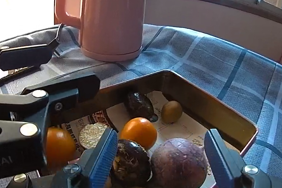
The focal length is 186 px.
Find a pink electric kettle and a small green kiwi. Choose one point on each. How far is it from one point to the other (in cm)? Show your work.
Pink electric kettle: pixel (109, 3), depth ≈ 31.5 cm
Small green kiwi: pixel (171, 112), depth ≈ 22.2 cm
Offset across the image ≈ 21.4 cm
Depth offset = 31.5 − 22.2 = 9.3 cm
Straight-line distance = √(offset across the image² + depth offset²) = √(21.4² + 9.3²) = 23.3 cm
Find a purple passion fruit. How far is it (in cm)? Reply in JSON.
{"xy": [179, 164], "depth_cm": 13.0}
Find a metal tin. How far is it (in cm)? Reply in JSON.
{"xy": [230, 117], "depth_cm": 20.3}
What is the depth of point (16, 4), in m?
0.747
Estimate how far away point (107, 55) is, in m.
0.350
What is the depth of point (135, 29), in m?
0.363
